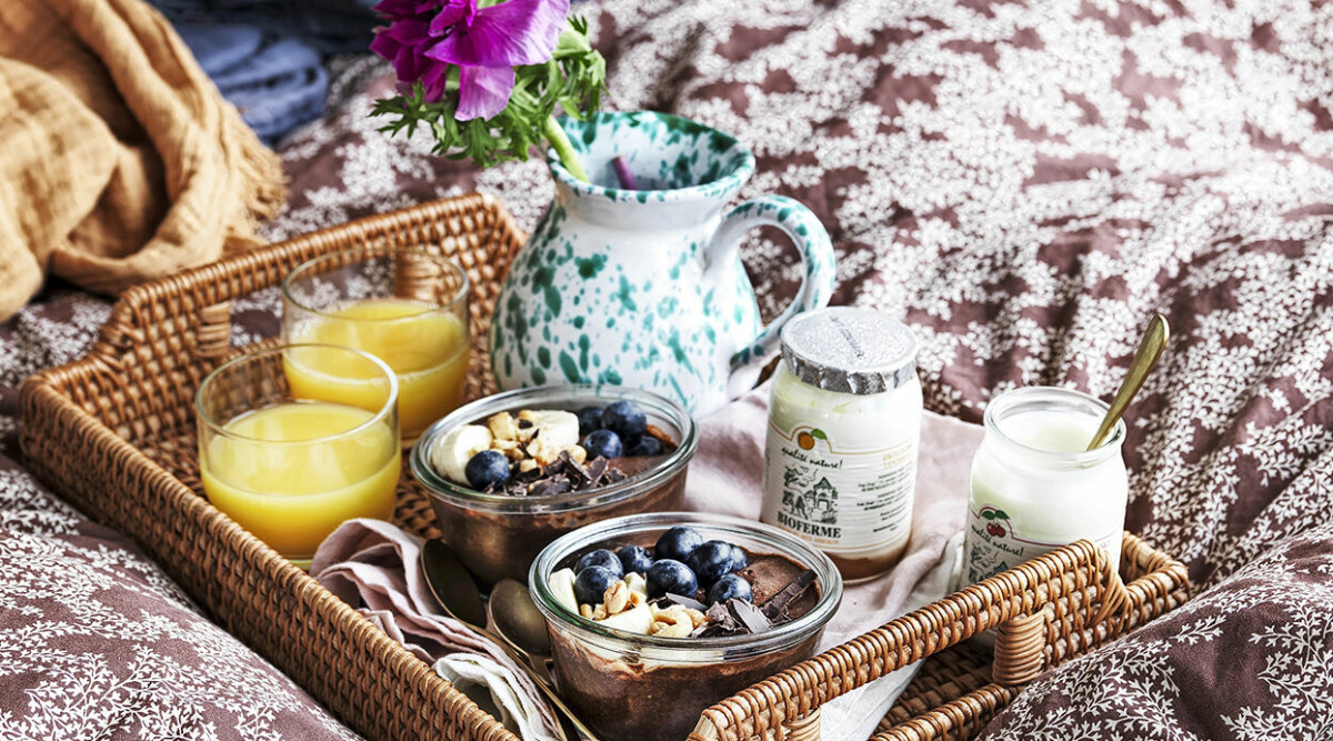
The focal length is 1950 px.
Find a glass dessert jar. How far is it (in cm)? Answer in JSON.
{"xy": [549, 518], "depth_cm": 78.1}
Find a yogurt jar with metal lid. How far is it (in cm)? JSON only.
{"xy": [845, 438], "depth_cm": 77.7}
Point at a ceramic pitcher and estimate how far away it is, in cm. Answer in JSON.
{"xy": [651, 267], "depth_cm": 86.5}
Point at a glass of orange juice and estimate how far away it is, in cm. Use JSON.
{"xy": [299, 444], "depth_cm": 82.3}
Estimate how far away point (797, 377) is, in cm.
78.5
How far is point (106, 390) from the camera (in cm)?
95.1
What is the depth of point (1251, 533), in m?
0.865
